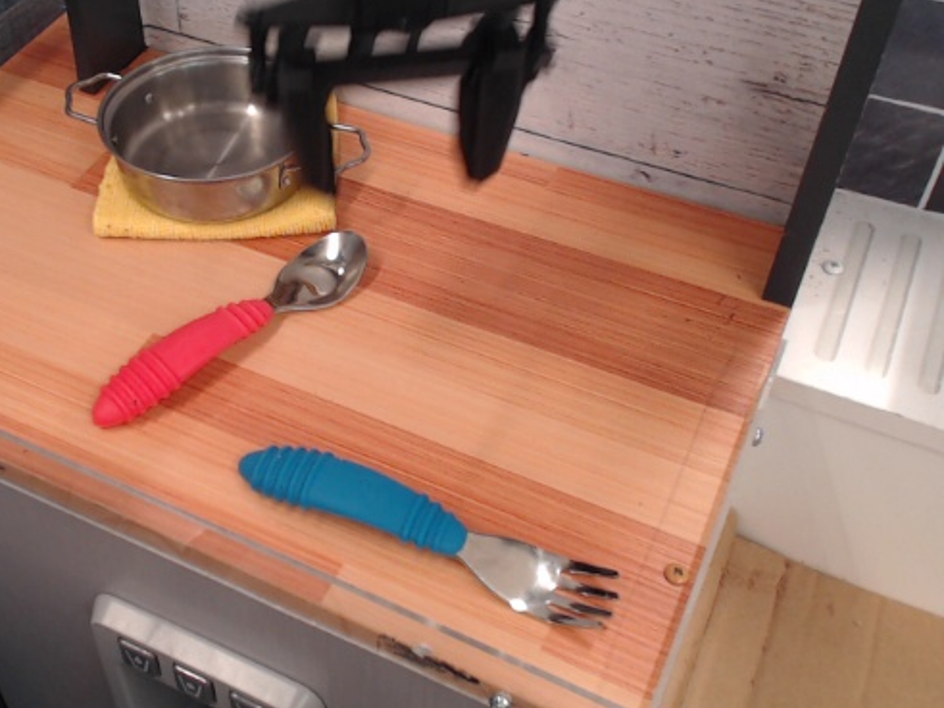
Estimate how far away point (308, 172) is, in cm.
40.0
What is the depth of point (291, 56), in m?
0.38
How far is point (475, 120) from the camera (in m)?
0.41
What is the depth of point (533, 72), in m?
0.39
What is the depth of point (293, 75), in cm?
37.7
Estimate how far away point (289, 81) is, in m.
0.38
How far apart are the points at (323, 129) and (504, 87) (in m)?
0.06
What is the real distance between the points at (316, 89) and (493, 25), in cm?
6.4
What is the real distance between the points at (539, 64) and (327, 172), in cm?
8.0
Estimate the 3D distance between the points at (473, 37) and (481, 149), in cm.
3.8
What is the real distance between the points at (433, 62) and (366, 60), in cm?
2.2
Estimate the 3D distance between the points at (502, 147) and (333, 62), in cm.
6.6
